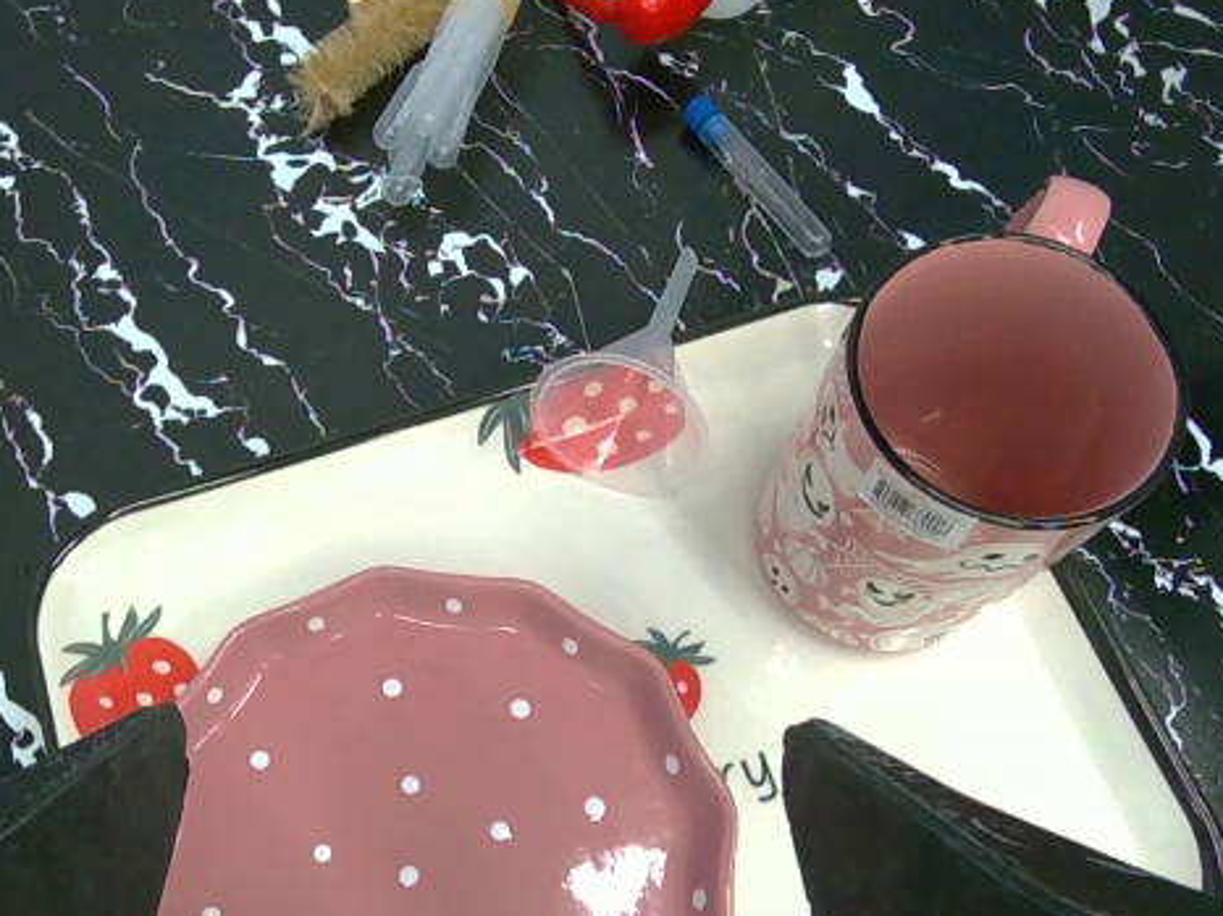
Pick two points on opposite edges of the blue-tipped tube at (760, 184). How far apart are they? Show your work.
Real size: about 8.9 cm
Edges: (688, 103), (824, 256)
Size in the image = sqrt((824 - 688)^2 + (256 - 103)^2) = 205 px
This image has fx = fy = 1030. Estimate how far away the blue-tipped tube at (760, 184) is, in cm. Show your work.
Distance = focal length * real size / size in the image = 1030 * 8.9 / 205 = 44.7 cm
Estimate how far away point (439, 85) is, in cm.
40.9
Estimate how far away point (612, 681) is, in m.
0.34
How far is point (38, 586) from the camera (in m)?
0.37
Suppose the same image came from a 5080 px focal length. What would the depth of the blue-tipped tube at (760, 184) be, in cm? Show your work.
Distance = focal length * real size / size in the image = 5080 * 8.9 / 205 = 220.5 cm
